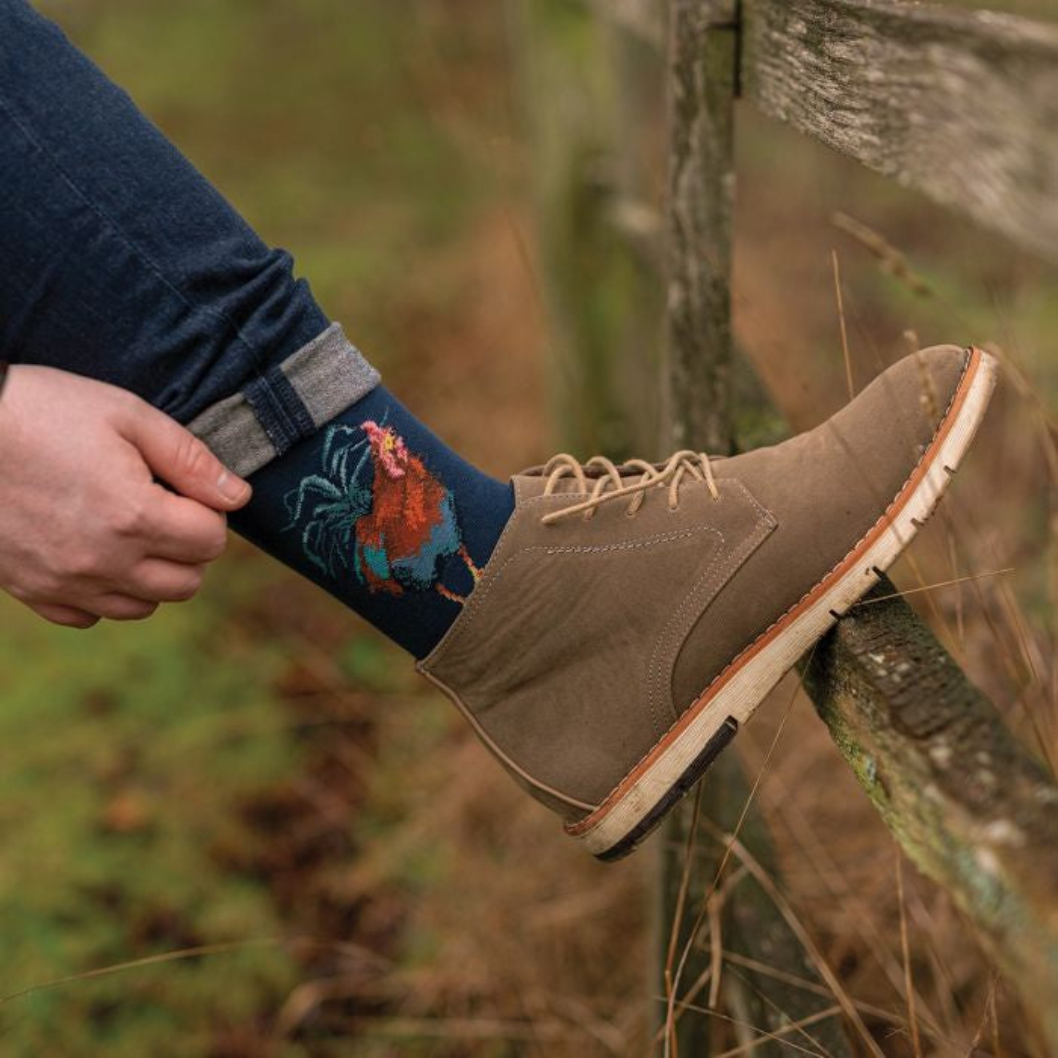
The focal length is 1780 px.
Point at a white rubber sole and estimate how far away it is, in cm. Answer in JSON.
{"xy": [783, 640], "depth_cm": 79.8}
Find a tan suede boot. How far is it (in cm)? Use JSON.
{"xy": [691, 591], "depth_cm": 82.0}
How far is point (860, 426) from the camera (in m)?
0.798
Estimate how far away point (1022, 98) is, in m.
0.601
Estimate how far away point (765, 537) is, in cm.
80.9
